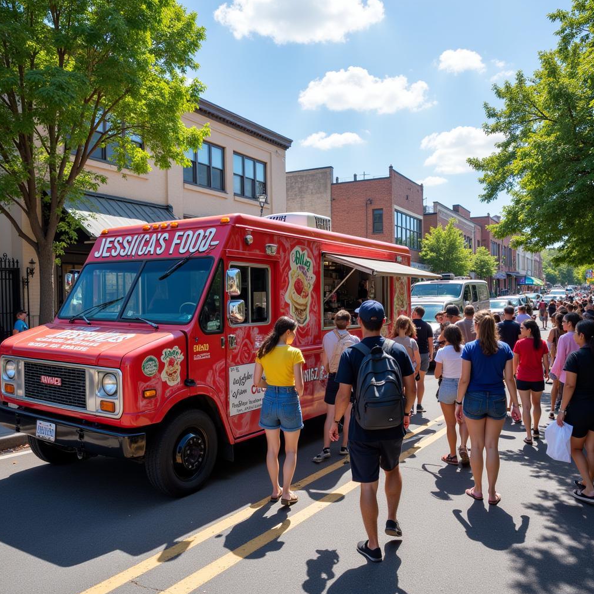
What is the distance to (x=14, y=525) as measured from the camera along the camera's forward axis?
4.45 m

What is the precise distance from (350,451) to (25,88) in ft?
27.8

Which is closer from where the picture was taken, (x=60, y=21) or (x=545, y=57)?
(x=60, y=21)

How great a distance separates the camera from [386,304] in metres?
9.40

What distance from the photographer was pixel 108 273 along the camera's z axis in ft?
20.0

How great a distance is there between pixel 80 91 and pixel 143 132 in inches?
88.7

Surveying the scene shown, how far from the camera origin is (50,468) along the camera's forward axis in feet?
19.5

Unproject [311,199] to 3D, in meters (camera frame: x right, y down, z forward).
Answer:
(1.00, -6.95, 36.36)

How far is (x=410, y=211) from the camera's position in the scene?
1498 inches

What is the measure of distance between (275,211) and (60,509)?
18.6 m

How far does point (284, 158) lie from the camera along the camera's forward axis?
23041 millimetres

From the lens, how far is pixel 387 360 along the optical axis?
3.77 m

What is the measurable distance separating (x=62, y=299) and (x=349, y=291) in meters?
8.80

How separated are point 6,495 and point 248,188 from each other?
1740 cm

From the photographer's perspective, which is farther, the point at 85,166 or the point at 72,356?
the point at 85,166

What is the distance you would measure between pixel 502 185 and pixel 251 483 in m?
12.1

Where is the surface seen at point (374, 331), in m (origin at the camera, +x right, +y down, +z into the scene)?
(0.59, 0.27, 3.93)

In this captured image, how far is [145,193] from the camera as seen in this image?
16.1 meters

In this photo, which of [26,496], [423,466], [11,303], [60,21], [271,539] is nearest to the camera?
[271,539]

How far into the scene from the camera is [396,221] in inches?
1402

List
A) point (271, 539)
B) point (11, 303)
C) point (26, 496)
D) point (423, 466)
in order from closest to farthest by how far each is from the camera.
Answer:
point (271, 539) → point (26, 496) → point (423, 466) → point (11, 303)

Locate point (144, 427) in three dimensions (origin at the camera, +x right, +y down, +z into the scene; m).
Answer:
(-1.44, 1.23, 4.83)

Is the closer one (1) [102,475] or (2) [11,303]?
(1) [102,475]
